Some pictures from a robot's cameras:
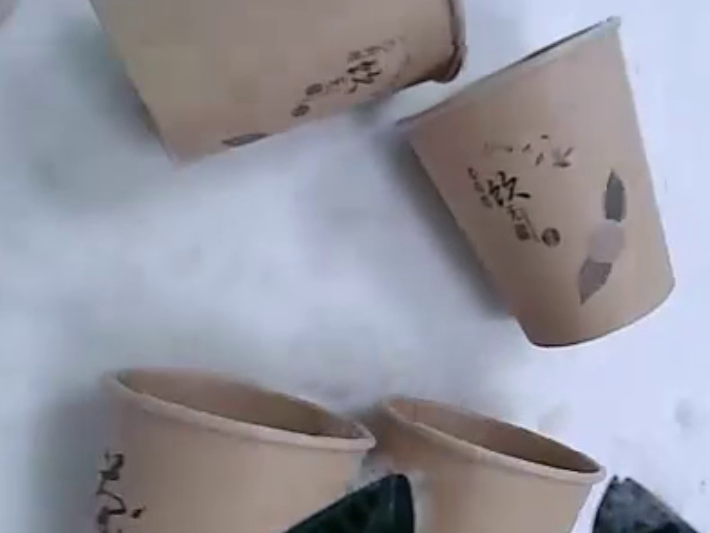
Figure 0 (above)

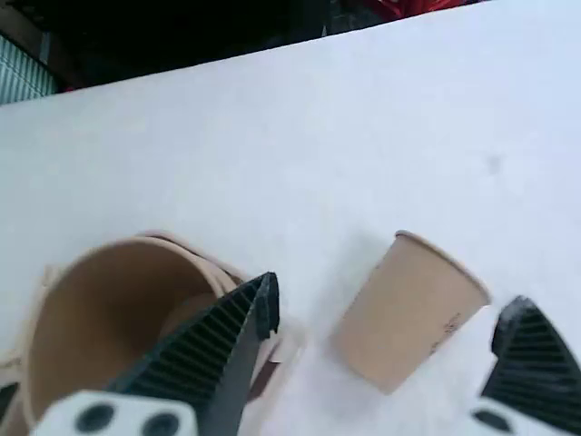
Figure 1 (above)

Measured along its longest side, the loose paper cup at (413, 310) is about 0.088 meters.
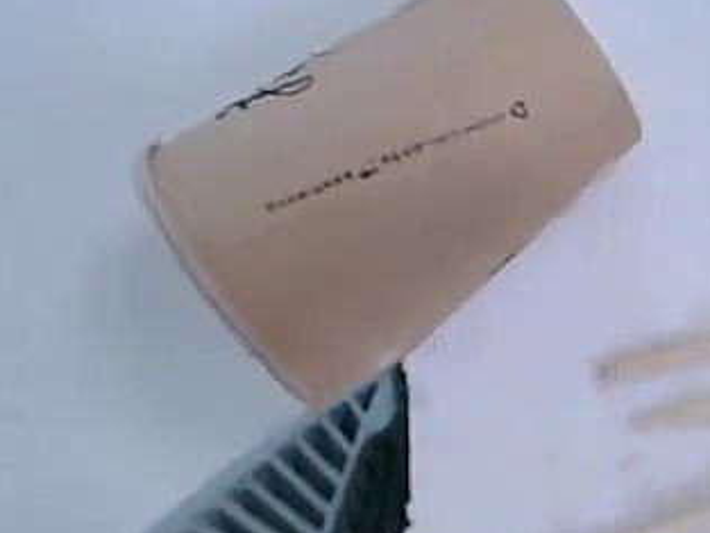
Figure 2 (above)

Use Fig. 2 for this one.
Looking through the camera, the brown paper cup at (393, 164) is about 0.188 meters away.
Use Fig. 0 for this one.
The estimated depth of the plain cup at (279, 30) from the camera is 0.204 meters.
